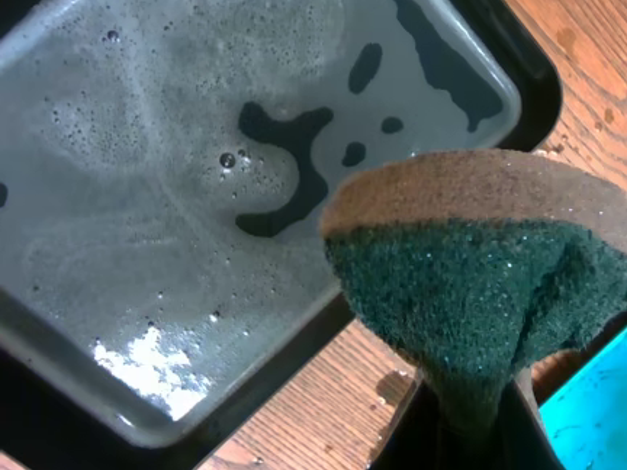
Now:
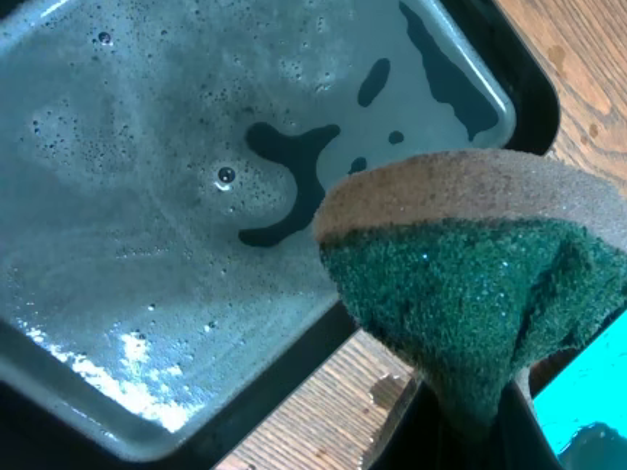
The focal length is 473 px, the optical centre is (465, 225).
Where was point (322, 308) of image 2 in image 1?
[324, 300]
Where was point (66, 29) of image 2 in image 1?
[79, 29]
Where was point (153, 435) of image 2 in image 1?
[161, 422]
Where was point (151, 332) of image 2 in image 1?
[159, 320]
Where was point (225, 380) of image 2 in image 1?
[230, 370]
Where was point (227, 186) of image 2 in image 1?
[228, 172]
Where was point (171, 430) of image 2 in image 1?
[177, 417]
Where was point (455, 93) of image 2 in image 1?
[452, 79]
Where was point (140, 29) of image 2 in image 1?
[144, 26]
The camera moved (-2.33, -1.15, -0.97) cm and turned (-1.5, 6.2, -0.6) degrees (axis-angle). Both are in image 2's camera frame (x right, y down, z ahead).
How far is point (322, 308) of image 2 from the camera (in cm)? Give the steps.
Same point in image 1: (324, 300)
Lens distortion: small
With the camera's turn undone = (324, 300) rotated by (1.5, -6.2, 0.6) degrees = (266, 288)
Parallax in x = 266 - 322 = -56 px
Pixels from centre = 266 - 465 = -199 px
Depth = (focal length * move right - pixels from centre * move ahead) / parallax = (473 * (-2.33) - (-199) * (-0.97)) / (-56) = (-1102.09 - 193.03) / (-56) = -1295.12 / (-56) = 23.1 cm
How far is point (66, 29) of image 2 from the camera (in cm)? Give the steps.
Same point in image 1: (79, 29)
Lens distortion: small
With the camera's turn undone = (79, 29) rotated by (1.5, -6.2, 0.6) degrees = (-18, -12)
Parallax in x = -18 - 66 = -84 px
Pixels from centre = -18 - 465 = -483 px
Depth = (focal length * move right - pixels from centre * move ahead) / parallax = (473 * (-2.33) - (-483) * (-0.97)) / (-84) = (-1102.09 - 468.51) / (-84) = -1570.6 / (-84) = 18.7 cm
